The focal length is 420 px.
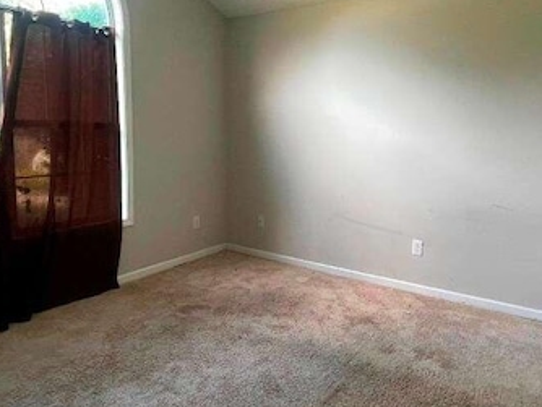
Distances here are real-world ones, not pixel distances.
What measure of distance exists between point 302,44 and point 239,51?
74 cm

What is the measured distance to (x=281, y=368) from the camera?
7.78 feet

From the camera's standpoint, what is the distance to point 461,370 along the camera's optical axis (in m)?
2.31

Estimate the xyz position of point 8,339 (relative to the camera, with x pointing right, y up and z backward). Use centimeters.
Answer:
(-158, -81, -276)

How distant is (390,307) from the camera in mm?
3138

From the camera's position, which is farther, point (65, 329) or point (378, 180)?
point (378, 180)

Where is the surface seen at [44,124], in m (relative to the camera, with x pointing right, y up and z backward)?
(-1.55, 0.57, -2.99)

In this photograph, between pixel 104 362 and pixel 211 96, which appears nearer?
pixel 104 362

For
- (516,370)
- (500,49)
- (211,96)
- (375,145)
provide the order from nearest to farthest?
(516,370) → (500,49) → (375,145) → (211,96)

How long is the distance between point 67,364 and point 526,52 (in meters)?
3.45

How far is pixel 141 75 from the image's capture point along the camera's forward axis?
351 centimetres

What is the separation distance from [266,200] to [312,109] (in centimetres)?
103

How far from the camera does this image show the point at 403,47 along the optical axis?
316cm

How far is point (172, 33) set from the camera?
145 inches

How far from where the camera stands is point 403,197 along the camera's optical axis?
336cm

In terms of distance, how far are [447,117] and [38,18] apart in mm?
2958

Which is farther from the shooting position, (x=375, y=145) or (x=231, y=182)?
(x=231, y=182)

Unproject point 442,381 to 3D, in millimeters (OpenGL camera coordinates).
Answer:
(910, -926, -2212)

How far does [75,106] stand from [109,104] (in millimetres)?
264

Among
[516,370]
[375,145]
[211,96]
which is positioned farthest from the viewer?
[211,96]

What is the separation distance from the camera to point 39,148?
3.00 metres

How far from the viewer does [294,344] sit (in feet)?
8.61

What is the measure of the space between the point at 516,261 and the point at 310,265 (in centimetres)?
176
